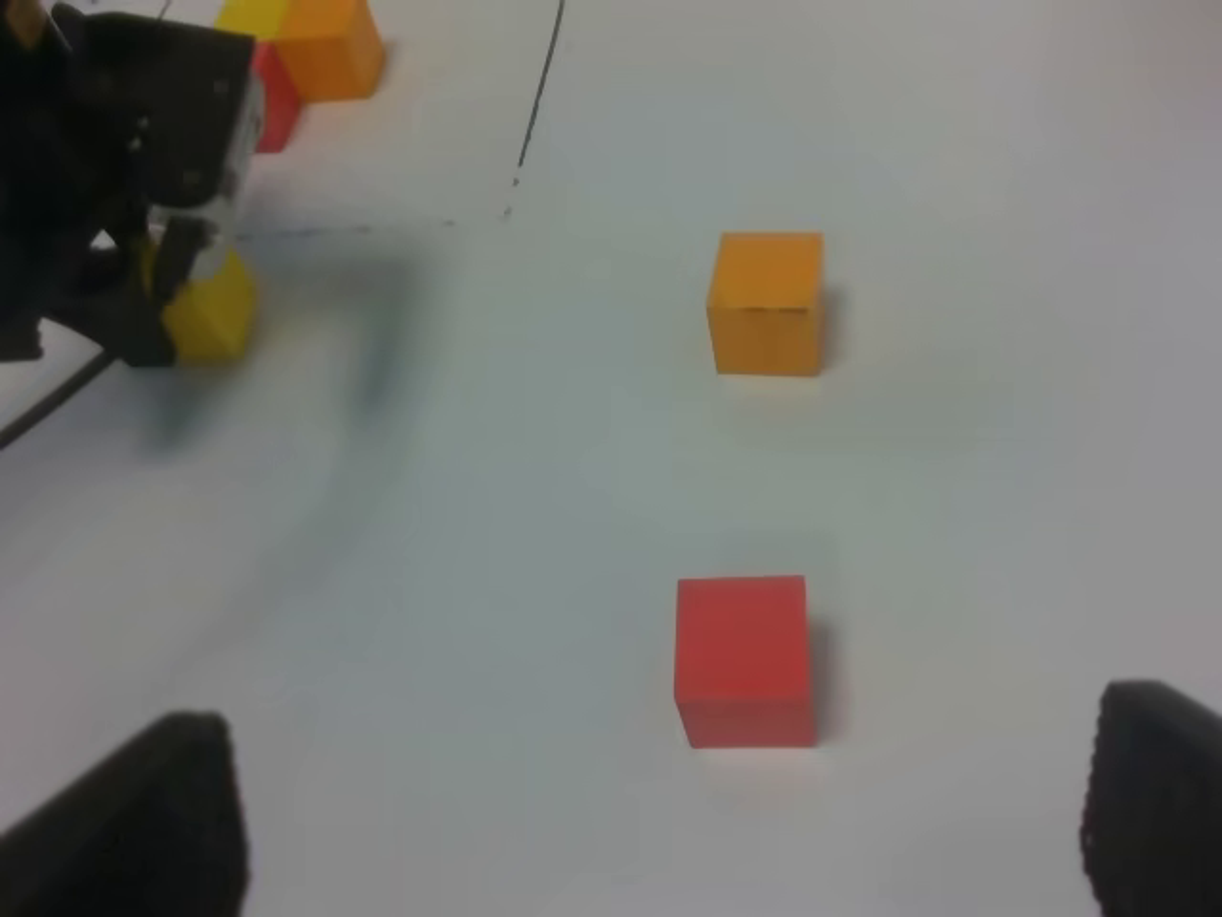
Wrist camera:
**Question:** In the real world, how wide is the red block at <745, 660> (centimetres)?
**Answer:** 4.1 cm

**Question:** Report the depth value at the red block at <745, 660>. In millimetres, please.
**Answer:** 349 mm

